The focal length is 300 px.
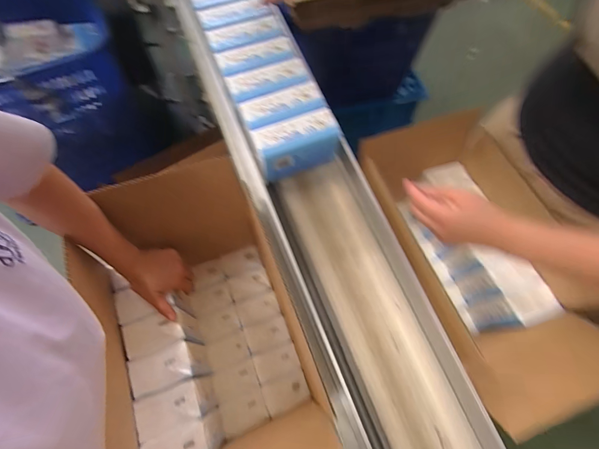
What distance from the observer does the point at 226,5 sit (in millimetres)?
546

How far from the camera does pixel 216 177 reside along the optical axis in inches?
21.12

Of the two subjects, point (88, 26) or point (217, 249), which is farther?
point (88, 26)

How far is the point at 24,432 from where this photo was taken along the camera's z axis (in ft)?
0.572

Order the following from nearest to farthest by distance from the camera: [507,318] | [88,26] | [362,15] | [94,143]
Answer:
[507,318] < [362,15] < [88,26] < [94,143]

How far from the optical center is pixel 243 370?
57.8cm

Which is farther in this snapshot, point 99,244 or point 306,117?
point 306,117

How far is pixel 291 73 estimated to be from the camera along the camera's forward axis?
0.514m

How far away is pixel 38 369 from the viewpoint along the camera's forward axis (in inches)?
7.78

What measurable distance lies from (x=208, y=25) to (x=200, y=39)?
51mm

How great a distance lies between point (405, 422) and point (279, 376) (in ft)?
0.803

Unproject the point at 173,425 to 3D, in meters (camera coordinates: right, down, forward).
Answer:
(-0.177, 0.282, 0.419)

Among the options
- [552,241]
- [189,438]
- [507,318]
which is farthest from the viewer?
[507,318]

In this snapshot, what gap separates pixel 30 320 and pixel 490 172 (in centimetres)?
78.0

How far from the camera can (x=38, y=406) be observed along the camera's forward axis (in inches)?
7.41

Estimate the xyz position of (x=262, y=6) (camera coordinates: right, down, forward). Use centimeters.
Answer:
(-6.7, -39.3, 54.1)

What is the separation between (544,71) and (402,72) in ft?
1.625

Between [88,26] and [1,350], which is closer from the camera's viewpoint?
[1,350]

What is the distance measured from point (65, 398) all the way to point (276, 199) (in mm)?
386

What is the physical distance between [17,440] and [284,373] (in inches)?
18.31

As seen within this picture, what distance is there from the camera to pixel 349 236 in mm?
523

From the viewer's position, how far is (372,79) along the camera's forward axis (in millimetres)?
889

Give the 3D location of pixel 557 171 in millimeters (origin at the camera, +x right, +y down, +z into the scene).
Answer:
(432, -88, 502)
